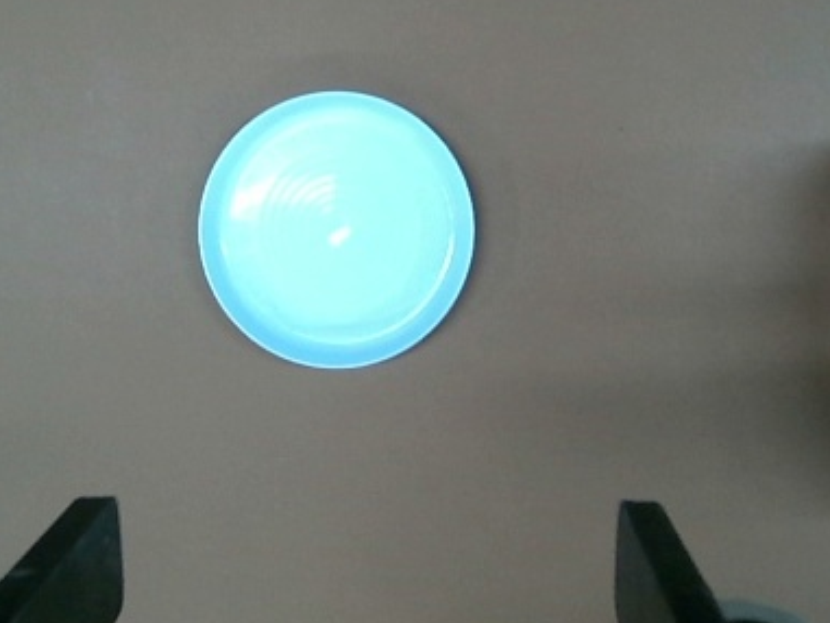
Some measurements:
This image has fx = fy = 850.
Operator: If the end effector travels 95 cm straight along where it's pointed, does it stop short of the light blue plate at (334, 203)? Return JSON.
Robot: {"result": false}
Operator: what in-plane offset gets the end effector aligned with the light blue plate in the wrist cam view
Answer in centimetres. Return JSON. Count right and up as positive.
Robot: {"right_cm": -4.9, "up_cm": 4.3}
